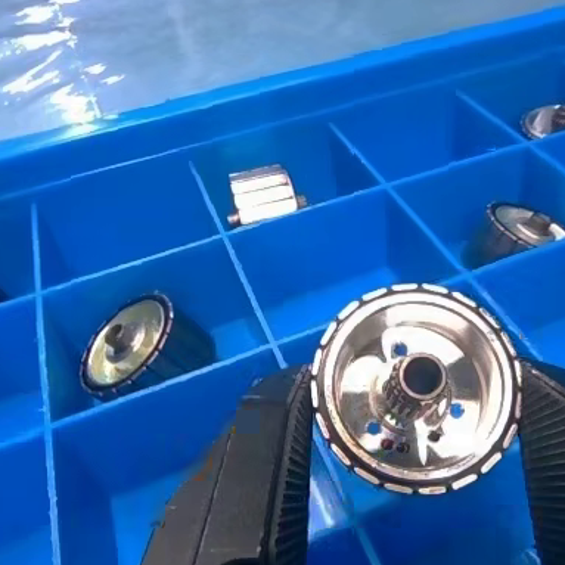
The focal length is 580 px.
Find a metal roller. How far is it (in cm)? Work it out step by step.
Position in the image: (418, 368)
Endpoints: (313, 389), (520, 389)
Size in pixels = 520 - 313 = 207 px
True size ≈ 3.4 cm
Distance from the camera = focal length · true size / size in pixels = 580 · 3.4 / 207 = 9.5 cm
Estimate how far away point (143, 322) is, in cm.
16.9
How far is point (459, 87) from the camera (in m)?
0.236
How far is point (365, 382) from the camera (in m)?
0.098
